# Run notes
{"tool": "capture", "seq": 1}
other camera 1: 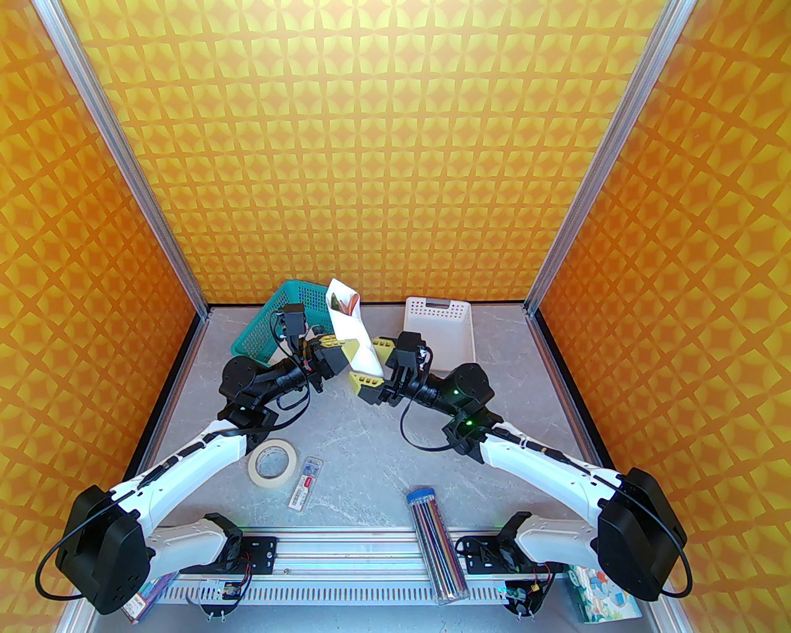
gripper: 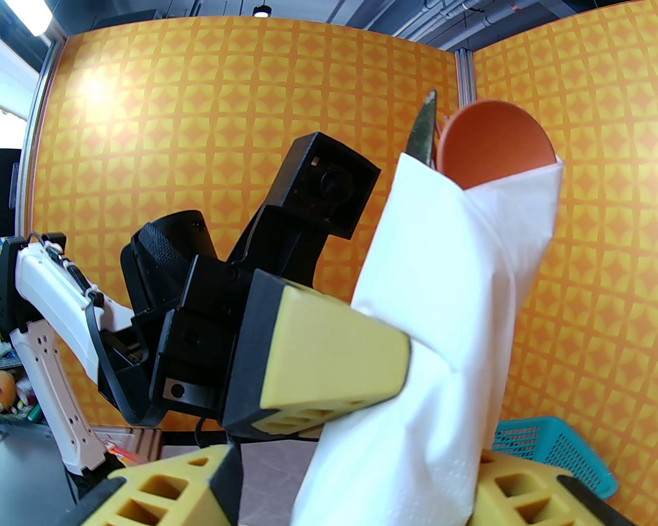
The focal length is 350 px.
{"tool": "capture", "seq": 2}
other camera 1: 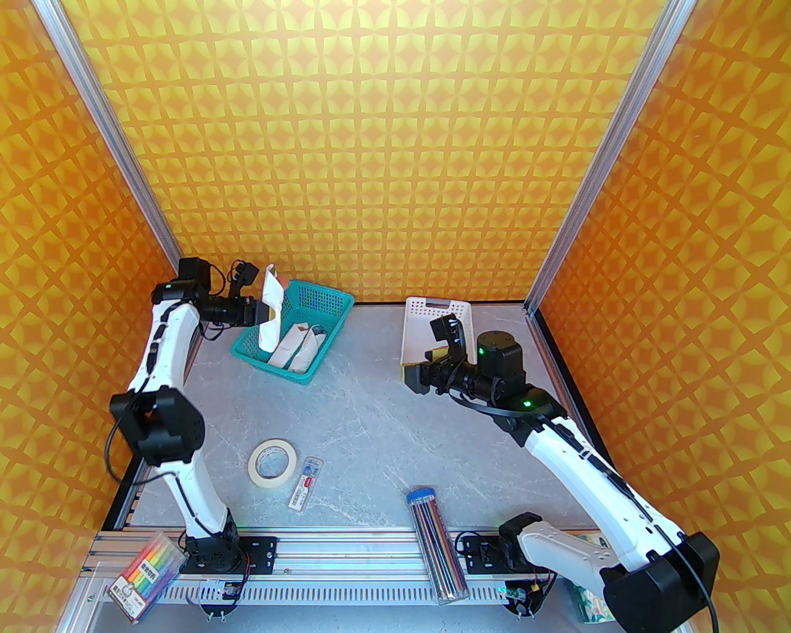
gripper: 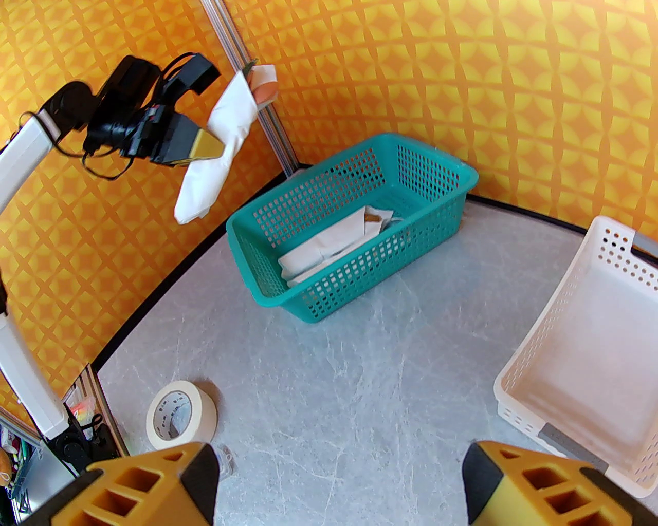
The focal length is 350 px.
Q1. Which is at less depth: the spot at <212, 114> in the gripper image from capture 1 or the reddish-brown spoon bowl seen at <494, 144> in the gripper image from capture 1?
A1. reddish-brown spoon bowl seen at <494, 144> in the gripper image from capture 1

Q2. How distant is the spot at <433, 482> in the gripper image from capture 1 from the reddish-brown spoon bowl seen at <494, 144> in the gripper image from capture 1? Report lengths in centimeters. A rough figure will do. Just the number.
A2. 9

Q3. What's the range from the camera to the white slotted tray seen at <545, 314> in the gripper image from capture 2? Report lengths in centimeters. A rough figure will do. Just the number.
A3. 29

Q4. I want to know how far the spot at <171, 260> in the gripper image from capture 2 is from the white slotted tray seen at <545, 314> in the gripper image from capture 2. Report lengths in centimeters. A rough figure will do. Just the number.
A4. 75

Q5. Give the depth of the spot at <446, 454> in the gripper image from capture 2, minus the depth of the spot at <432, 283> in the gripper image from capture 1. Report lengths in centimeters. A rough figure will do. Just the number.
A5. 23

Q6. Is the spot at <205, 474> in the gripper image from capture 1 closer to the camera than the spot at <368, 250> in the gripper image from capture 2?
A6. Yep.

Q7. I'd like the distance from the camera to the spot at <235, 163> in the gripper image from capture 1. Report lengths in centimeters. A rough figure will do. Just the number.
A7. 62

